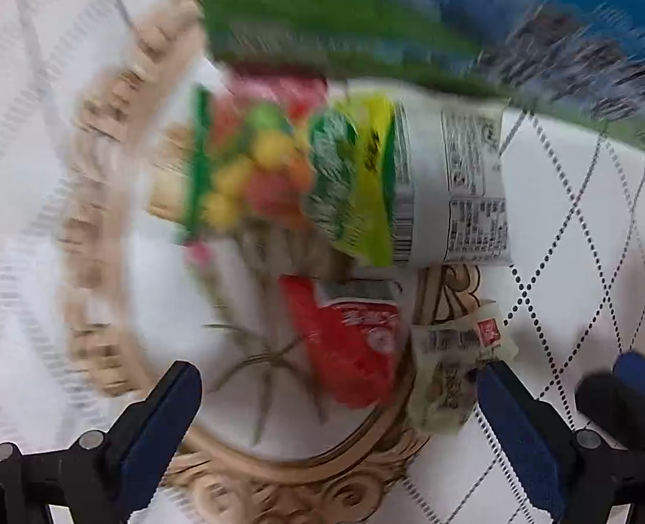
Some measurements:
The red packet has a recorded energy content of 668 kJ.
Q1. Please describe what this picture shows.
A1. Several packaged items lie on a white surface decorated with dotted lines and an ornate printed frame, with dark gripper fingers visible near the bottom of the view.

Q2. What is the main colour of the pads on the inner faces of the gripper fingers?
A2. Dark blue

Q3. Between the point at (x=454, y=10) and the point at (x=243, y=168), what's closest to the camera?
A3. The point at (x=454, y=10).

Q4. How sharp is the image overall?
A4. The image is somewhat soft and blurry, so the fine print is difficult to read.

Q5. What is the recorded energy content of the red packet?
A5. The recorded energy content of the red packet is 668 kJ.

